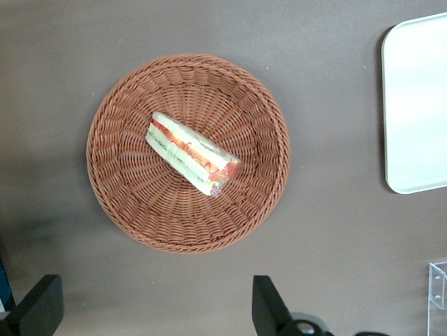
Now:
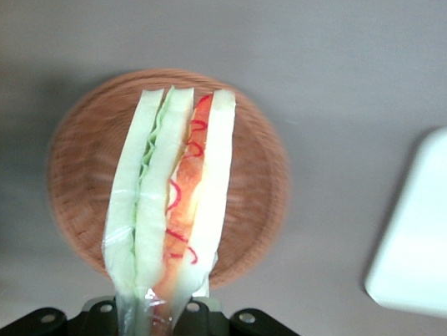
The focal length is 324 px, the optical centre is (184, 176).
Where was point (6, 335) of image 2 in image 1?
on the gripper
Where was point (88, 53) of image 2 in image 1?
[91, 74]
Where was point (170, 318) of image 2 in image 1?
moved
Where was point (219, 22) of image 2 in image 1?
[183, 12]
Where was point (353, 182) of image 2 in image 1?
[339, 98]
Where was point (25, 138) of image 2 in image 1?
[63, 161]
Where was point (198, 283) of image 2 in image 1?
moved
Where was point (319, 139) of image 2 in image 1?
[297, 73]
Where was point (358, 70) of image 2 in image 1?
[305, 7]
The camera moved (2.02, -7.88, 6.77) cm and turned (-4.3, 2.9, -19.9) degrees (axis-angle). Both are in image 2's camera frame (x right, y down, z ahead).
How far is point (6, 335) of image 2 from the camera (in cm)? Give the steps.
Same point in image 1: it moves with the camera, so can't triangulate
Estimated depth ≈ 10.0 cm
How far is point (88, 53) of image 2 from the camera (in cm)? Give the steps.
Same point in image 1: (91, 74)
Lens distortion: small
Without the rotation = (91, 74) rotated by (4.3, -2.9, 19.9) degrees = (117, 16)
Parallax in y = 16 - 53 = -37 px
Pixels from centre = 16 - 176 = -160 px
Depth = (focal length * move down - pixels from centre * move ahead) / parallax = (324 * (-7.88) - (-160) * 6.77) / (-37) = (-2553.12 - (-1083.2)) / (-37) = -1469.92 / (-37) = 39.7 cm
